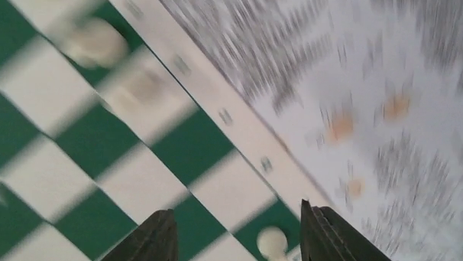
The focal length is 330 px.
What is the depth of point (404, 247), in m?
0.22
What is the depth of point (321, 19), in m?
0.18
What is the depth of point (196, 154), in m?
0.19
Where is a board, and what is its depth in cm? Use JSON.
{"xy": [49, 164], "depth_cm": 18.2}
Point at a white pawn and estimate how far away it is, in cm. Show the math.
Position in the image: (271, 237)
Opposite edges: (264, 257), (287, 243)
Apparent size = sqrt((287 - 264)^2 + (257 - 243)^2) = 27 px
Actual size: about 1.6 cm
Distance from the camera = focal length * actual size / apparent size = 330 * 1.6 / 27 = 19.6 cm
